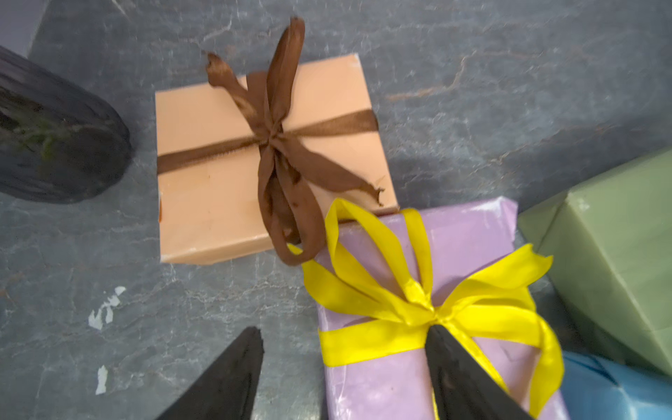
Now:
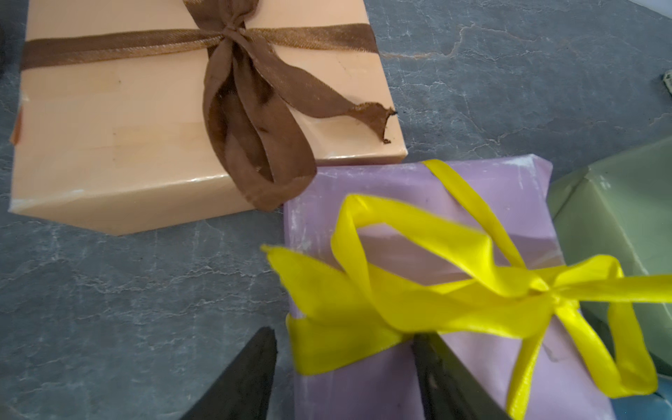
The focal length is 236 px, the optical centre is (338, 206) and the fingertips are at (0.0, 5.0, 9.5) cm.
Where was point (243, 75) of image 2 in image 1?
[281, 165]
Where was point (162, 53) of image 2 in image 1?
[232, 154]
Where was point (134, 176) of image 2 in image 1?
[221, 237]
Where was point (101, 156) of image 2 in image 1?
[203, 226]
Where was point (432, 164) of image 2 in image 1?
[410, 216]
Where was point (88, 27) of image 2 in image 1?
[189, 141]
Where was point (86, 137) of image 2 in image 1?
[194, 215]
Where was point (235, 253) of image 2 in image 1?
[284, 272]
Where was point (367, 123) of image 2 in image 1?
[366, 191]
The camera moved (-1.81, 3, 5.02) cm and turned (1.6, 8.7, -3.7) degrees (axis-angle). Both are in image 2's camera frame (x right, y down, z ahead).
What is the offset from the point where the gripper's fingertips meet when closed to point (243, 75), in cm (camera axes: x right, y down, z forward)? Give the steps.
Same point in image 1: (281, 165)
Lens distortion: small
With the camera's turn undone = (281, 165) rotated by (-1.6, -8.7, 3.7) degrees = (244, 165)
Disparity in y = 165 − 75 = 90 px
Pixels from centre = 165 − 206 = -41 px
Depth = (focal length × move down − pixels from centre × move ahead) ÷ disparity = (236 × 3 − (-41) × 5.02) ÷ 90 = (708 − (-205.82)) ÷ 90 = 913.82 ÷ 90 = 10.2 cm
Right of the camera ≈ -4.1 cm
Down from the camera ≈ -5.3 cm
From the fingertips = (right, down, depth) − fingertips = (-4.1, -5.3, 10.2) − (0.0, 5.0, 9.5) = (-4.1, -10.3, 0.7) cm
Between the fingers? no
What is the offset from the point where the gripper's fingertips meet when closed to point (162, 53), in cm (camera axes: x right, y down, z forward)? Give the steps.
Same point in image 1: (232, 154)
Lens distortion: small
With the camera's turn undone = (232, 154) rotated by (-1.6, -8.7, 3.7) degrees = (190, 148)
Disparity in y = 148 − 53 = 95 px
Pixels from centre = 148 − 206 = -58 px
Depth = (focal length × move down − pixels from centre × move ahead) ÷ disparity = (236 × 3 − (-58) × 5.02) ÷ 95 = (708 − (-291.16)) ÷ 95 = 999.16 ÷ 95 = 10.5 cm
Right of the camera ≈ -7.9 cm
Down from the camera ≈ -6.4 cm
From the fingertips = (right, down, depth) − fingertips = (-7.9, -6.4, 10.5) − (0.0, 5.0, 9.5) = (-7.9, -11.4, 1.0) cm
Between the fingers? no
